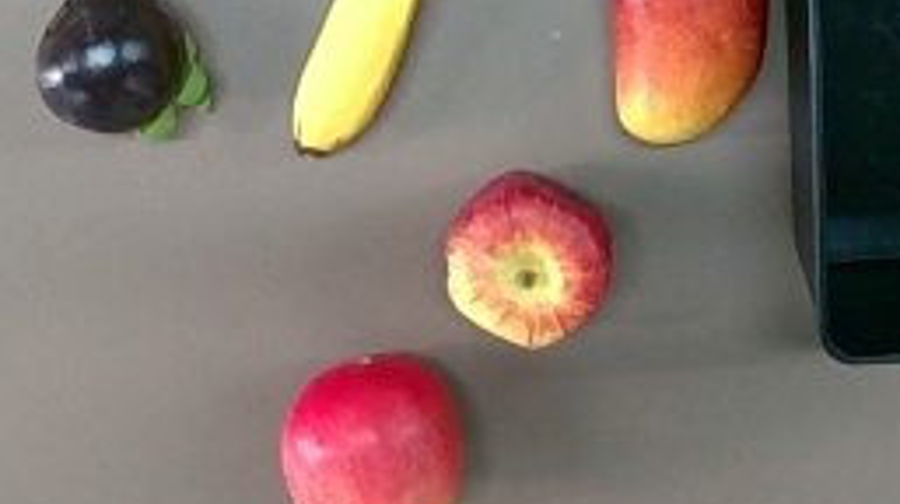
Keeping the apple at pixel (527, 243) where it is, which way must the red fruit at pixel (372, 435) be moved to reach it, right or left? right
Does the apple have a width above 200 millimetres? nope
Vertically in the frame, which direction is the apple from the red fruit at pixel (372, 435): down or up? up
